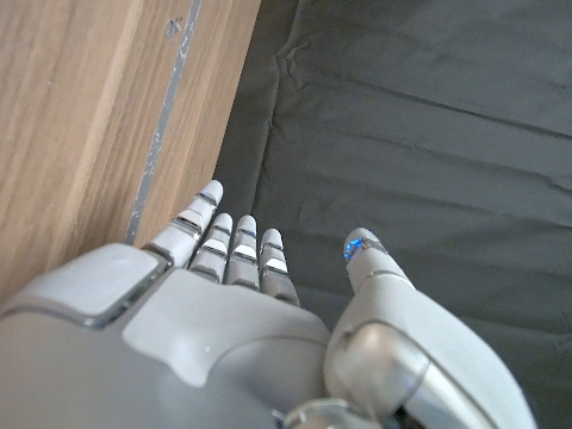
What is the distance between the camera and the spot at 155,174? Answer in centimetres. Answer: 24.5 centimetres
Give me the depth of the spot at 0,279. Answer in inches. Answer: 4.2 inches
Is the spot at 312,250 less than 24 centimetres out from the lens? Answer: no
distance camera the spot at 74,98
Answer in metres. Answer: 0.128 metres
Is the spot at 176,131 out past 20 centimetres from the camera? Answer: yes
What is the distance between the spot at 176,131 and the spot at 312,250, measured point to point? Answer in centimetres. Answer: 33.3 centimetres
